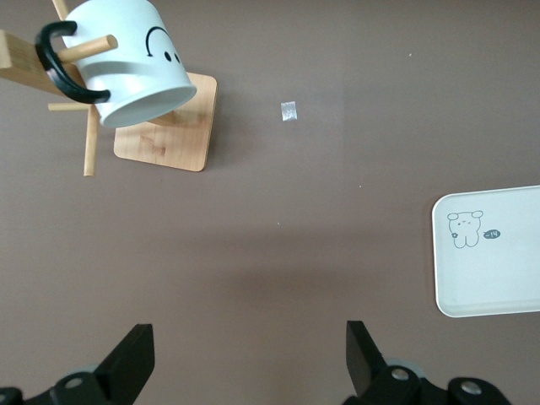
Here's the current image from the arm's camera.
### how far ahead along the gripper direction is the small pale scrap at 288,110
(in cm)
39.9 cm more.

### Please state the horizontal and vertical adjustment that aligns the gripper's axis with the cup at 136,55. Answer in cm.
Go 10.6 cm to the left and 18.0 cm up.

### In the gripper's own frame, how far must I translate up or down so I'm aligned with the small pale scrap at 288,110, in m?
Move the gripper 0.187 m up.

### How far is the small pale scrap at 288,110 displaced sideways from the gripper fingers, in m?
My estimate is 0.037 m to the right.

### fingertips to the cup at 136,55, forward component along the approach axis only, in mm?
Close to 129 mm.

